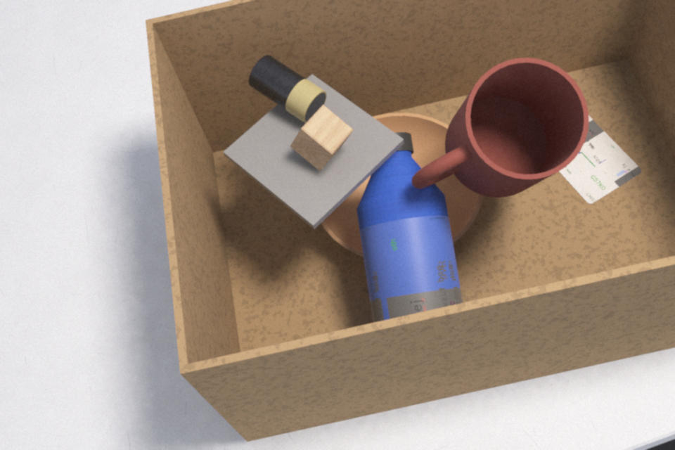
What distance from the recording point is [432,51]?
639 millimetres

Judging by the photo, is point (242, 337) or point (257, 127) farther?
point (242, 337)

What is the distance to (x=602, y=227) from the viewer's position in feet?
2.058

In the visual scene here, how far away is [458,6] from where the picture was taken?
599 mm

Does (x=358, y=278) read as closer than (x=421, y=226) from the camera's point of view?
No

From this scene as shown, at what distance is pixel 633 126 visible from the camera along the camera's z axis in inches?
26.22

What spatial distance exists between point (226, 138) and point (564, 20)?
0.967 feet

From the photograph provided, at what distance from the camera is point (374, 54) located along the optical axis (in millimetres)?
629

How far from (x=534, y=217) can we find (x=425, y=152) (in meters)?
0.104

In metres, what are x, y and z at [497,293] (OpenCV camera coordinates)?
(0.123, 0.053, 0.612)

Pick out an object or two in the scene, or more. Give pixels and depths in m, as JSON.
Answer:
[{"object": "mug", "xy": [512, 130], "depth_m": 0.572}, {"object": "tile", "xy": [299, 174], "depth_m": 0.545}]

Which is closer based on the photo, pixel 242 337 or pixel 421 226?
pixel 421 226

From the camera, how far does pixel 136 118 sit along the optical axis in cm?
73.4

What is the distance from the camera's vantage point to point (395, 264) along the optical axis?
0.534 meters

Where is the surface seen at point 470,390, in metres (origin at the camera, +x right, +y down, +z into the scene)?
(0.096, 0.120, 0.578)

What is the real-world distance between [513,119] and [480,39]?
98mm

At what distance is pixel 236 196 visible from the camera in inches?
26.74

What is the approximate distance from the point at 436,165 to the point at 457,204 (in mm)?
149
